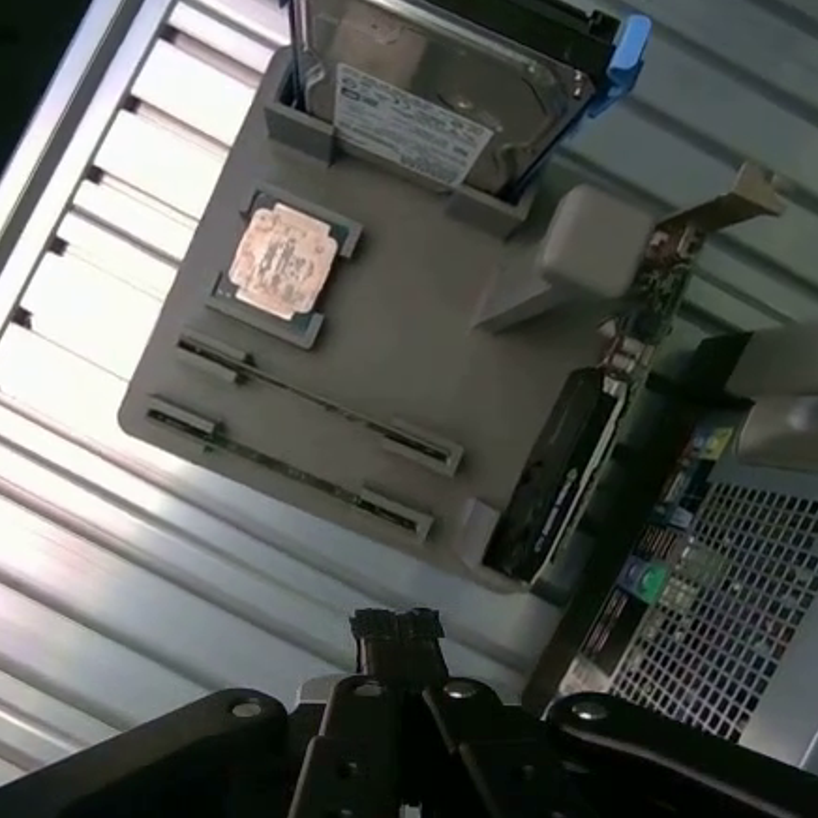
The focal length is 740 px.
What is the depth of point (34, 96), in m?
1.17
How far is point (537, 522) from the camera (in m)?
0.29
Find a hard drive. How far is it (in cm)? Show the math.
Position in the image: (443, 68)
Opposite edges: (292, 10), (580, 118)
Size in the image = √((580 - 292)² + (118 - 10)²) = 308 px
Real size ≈ 10.3 cm
Distance = focal length × real size / size in the image = 740 × 10.3 / 308 = 24.7 cm
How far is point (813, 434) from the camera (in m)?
0.27
